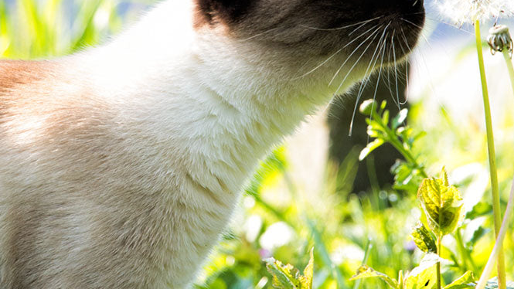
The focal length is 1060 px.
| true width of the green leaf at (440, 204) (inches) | 0.7 |
